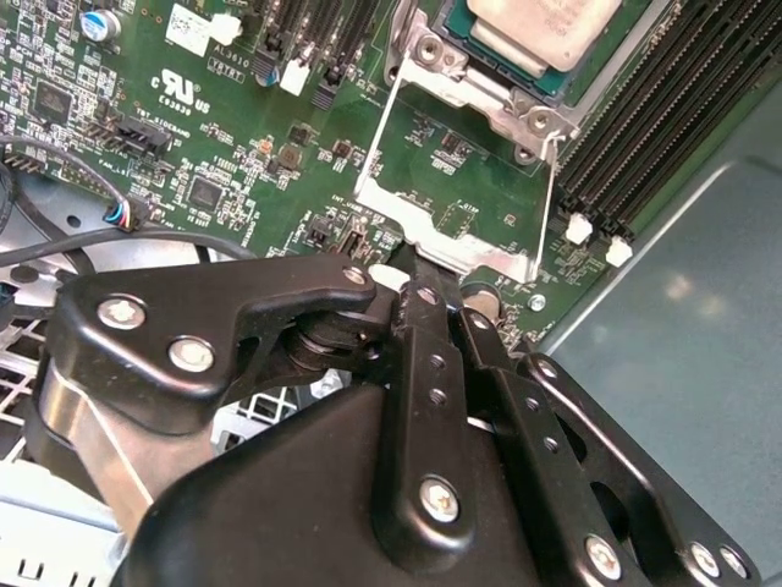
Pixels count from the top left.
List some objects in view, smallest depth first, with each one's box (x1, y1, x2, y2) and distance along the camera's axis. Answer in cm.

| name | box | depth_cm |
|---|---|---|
| silver capacitor | [81, 10, 121, 43] | 15.0 |
| black memory slot | [560, 0, 714, 192] | 16.5 |
| black memory slot | [601, 2, 782, 215] | 16.7 |
| black memory slot | [578, 11, 742, 215] | 16.9 |
| black cable | [0, 135, 130, 205] | 17.1 |
| green motherboard | [0, 0, 761, 345] | 17.4 |
| black memory slot | [618, 42, 782, 224] | 18.1 |
| black cable | [16, 186, 95, 275] | 19.1 |
| black cable | [13, 305, 54, 320] | 20.3 |
| black cable | [194, 245, 211, 264] | 20.7 |

